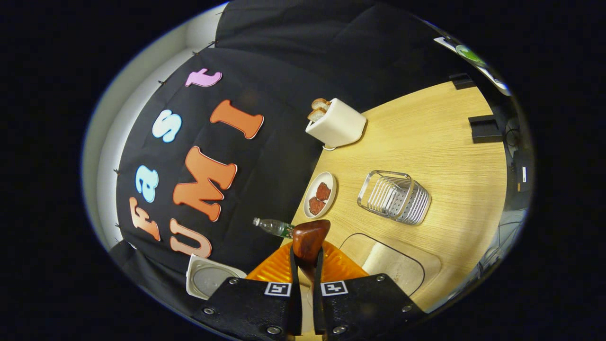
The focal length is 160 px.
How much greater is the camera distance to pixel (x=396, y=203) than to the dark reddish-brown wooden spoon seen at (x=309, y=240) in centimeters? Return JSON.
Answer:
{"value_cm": 15.1}
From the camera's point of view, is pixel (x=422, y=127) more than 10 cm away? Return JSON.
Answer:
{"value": true}
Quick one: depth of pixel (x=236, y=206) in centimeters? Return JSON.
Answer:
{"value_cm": 73.1}
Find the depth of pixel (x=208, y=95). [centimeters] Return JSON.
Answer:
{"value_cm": 64.0}
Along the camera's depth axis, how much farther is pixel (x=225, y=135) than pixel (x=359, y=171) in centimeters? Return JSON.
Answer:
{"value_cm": 23.6}
